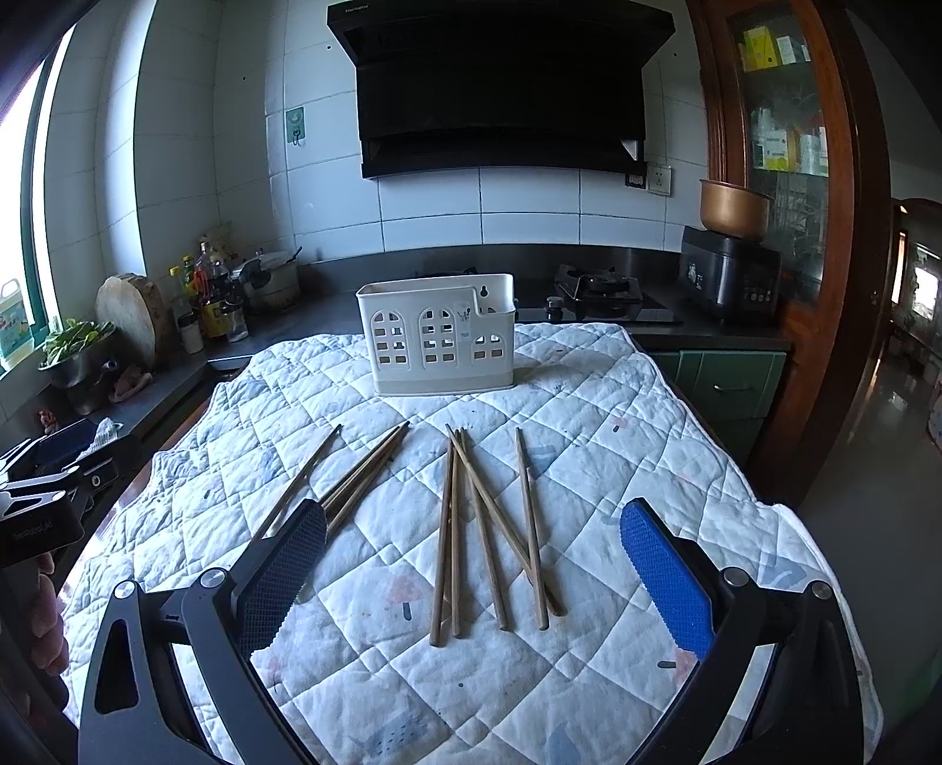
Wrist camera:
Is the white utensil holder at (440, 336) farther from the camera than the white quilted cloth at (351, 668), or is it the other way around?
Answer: the white utensil holder
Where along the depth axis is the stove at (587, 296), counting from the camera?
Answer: around 89.4 centimetres
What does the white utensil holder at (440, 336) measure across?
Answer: around 18.6 centimetres
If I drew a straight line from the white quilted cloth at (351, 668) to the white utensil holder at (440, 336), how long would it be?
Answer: around 36.6 centimetres
